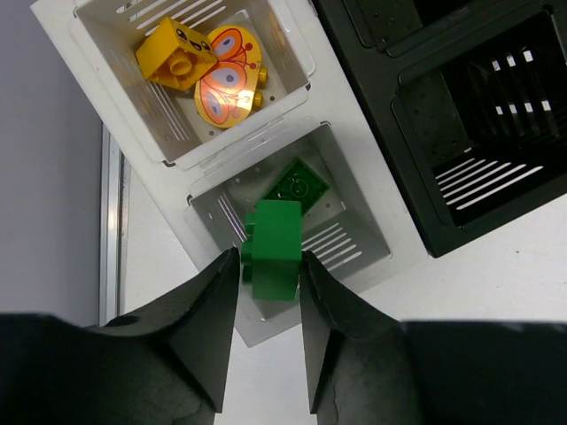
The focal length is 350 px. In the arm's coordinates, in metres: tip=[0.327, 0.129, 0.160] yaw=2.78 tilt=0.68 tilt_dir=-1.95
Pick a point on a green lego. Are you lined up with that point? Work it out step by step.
Green lego: at (270, 254)
Going straight down, the gripper lands at: (268, 255)
Offset right in the picture ≈ 0.001 m
Offset up in the picture ≈ 0.006 m
Picture right, in the arm's axes = (cos(yaw), sin(yaw)) = (cos(2.78), sin(2.78)) = (-0.935, 0.354)
Picture up, in the arm's axes = (-sin(yaw), cos(yaw)) = (-0.354, -0.935)
Move = offset right × picture right + offset up × picture up = 0.001 × (-0.935, 0.354) + 0.006 × (-0.354, -0.935) = (-0.003, -0.005) m
New position = tip + move = (0.327, 0.129) + (-0.003, -0.005) = (0.324, 0.124) m
Distance to move = √((-0.003)² + (-0.005)²) = 0.006 m
Lined up (within 0.02 m)? 0.006 < 0.02, so yes
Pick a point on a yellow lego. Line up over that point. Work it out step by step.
Yellow lego: at (175, 55)
Going straight down, the gripper lands at: (268, 255)
Offset right in the picture ≈ -0.056 m
Offset up in the picture ≈ 0.097 m
Picture right, in the arm's axes = (cos(yaw), sin(yaw)) = (cos(2.78), sin(2.78)) = (-0.935, 0.354)
Picture up, in the arm's axes = (-sin(yaw), cos(yaw)) = (-0.354, -0.935)
Move = offset right × picture right + offset up × picture up = -0.056 × (-0.935, 0.354) + 0.097 × (-0.354, -0.935) = (0.018, -0.111) m
New position = tip + move = (0.327, 0.129) + (0.018, -0.111) = (0.345, 0.018) m
Distance to move = √(0.018² + (-0.111)²) = 0.112 m
Lined up to begin with (within 0.02 m)? 0.112 ≥ 0.02, so no
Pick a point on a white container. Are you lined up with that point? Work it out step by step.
White container: at (314, 121)
Going straight down, the gripper lands at: (268, 255)
Offset right in the picture ≈ 0.020 m
Offset up in the picture ≈ 0.058 m
Picture right, in the arm's axes = (cos(yaw), sin(yaw)) = (cos(2.78), sin(2.78)) = (-0.935, 0.354)
Picture up, in the arm's axes = (-sin(yaw), cos(yaw)) = (-0.354, -0.935)
Move = offset right × picture right + offset up × picture up = 0.020 × (-0.935, 0.354) + 0.058 × (-0.354, -0.935) = (-0.039, -0.047) m
New position = tip + move = (0.327, 0.129) + (-0.039, -0.047) = (0.288, 0.082) m
Distance to move = √((-0.039)² + (-0.047)²) = 0.061 m
Lined up (within 0.02 m)? 0.061 ≥ 0.02, so no
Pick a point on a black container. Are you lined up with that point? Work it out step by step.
Black container: at (457, 80)
Going straight down, the gripper lands at: (268, 255)
Offset right in the picture ≈ 0.128 m
Offset up in the picture ≈ 0.093 m
Picture right, in the arm's axes = (cos(yaw), sin(yaw)) = (cos(2.78), sin(2.78)) = (-0.935, 0.354)
Picture up, in the arm's axes = (-sin(yaw), cos(yaw)) = (-0.354, -0.935)
Move = offset right × picture right + offset up × picture up = 0.128 × (-0.935, 0.354) + 0.093 × (-0.354, -0.935) = (-0.153, -0.042) m
New position = tip + move = (0.327, 0.129) + (-0.153, -0.042) = (0.174, 0.087) m
Distance to move = √((-0.153)² + (-0.042)²) = 0.159 m
Lined up (within 0.02 m)? 0.159 ≥ 0.02, so no
